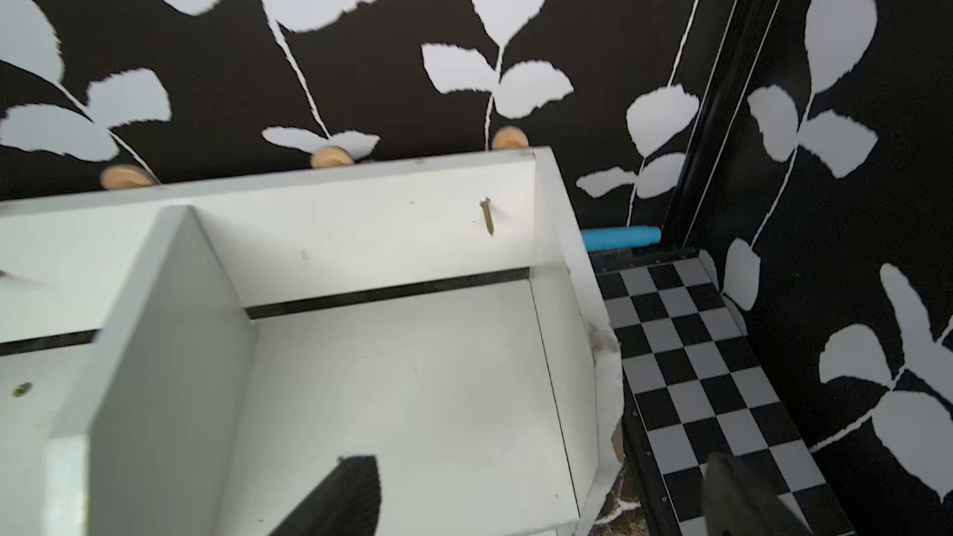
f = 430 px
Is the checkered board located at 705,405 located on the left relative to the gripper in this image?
no
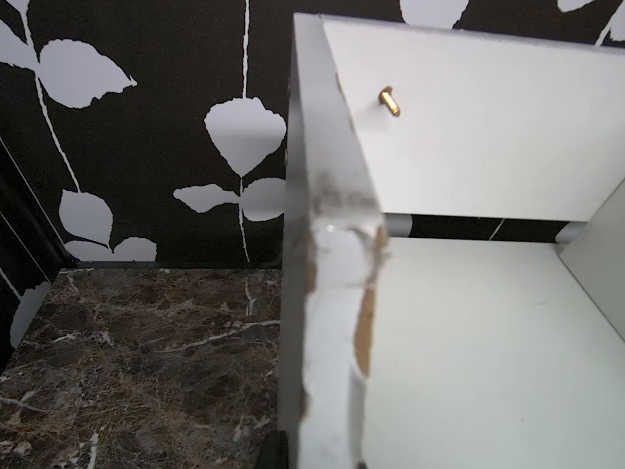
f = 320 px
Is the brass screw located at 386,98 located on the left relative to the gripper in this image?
no
